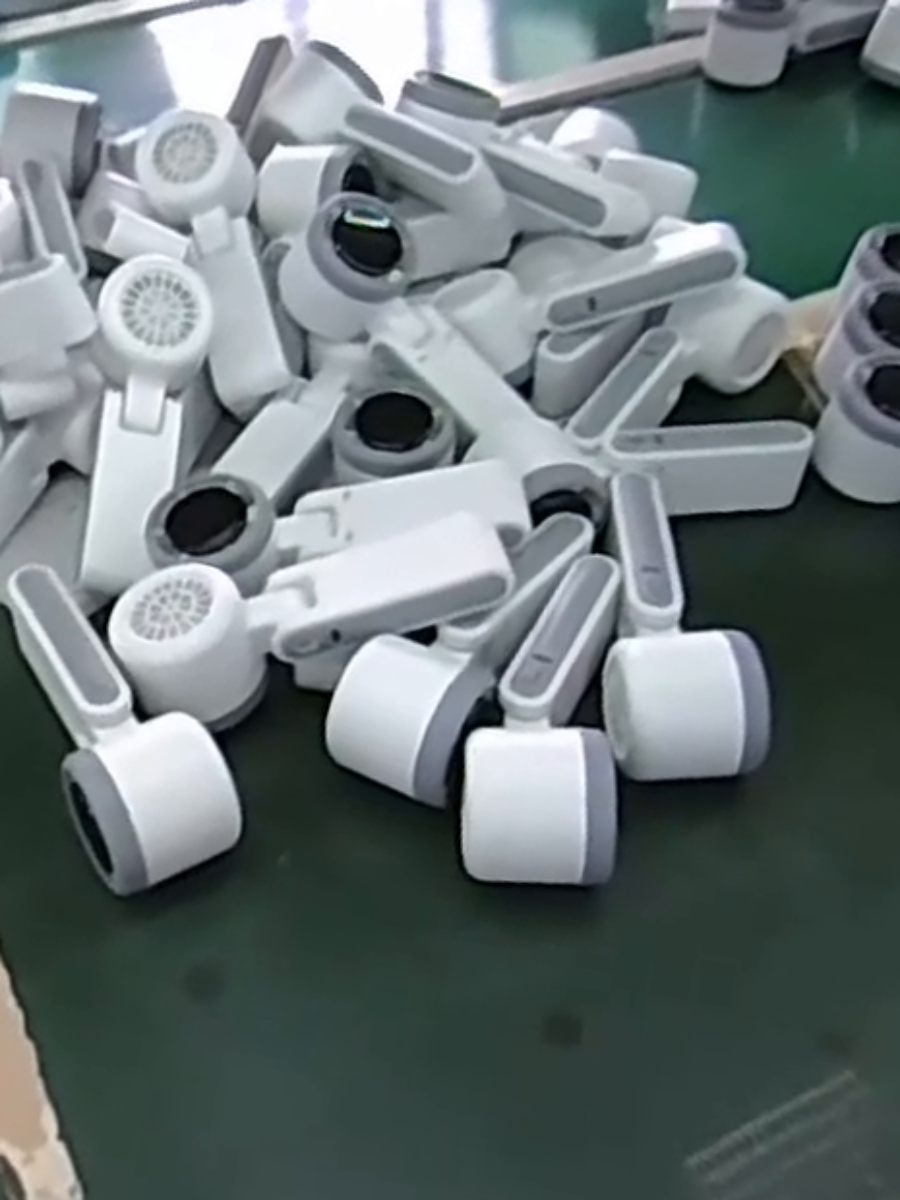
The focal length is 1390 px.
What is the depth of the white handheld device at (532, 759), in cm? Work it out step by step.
Edges: (577, 559), (573, 885)
Physical span ~ 13.4 cm
Apparent span = sqrt((577 - 573)**2 + (885 - 559)**2) = 326 px
Distance from the camera = focal length * physical span / apparent span = 1390 * 13.4 / 326 = 57.1 cm
